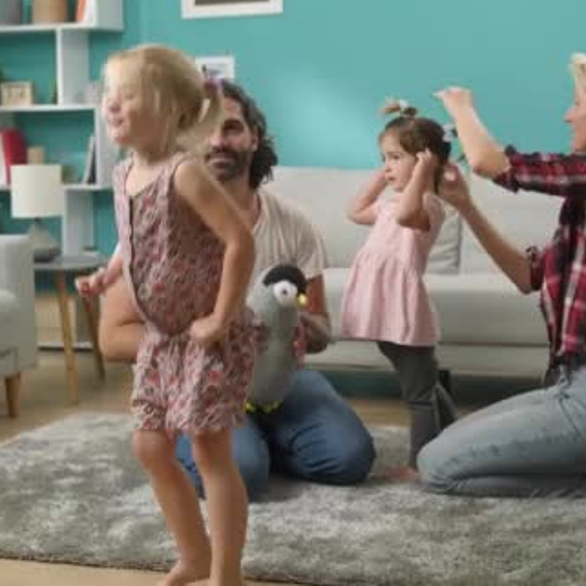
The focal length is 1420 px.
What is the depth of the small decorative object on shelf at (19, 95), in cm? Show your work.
Edge pixels: (0, 93), (33, 93)
Actual size: about 14.6 cm
Size in the image = 33 - 0 = 33 px
Depth = focal length * actual size / size in the image = 1420 * 14.6 / 33 = 628.2 cm
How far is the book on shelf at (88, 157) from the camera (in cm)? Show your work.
Edge pixels: (93, 135), (84, 184)
Actual size: about 21.0 cm
Size in the image = sqrt((93 - 84)^2 + (184 - 135)^2) = 50 px
Depth = focal length * actual size / size in the image = 1420 * 21.0 / 50 = 596.4 cm
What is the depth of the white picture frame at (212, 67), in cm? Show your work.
Edge pixels: (195, 62), (235, 62)
Actual size: about 16.5 cm
Size in the image = 235 - 195 = 40 px
Depth = focal length * actual size / size in the image = 1420 * 16.5 / 40 = 585.8 cm
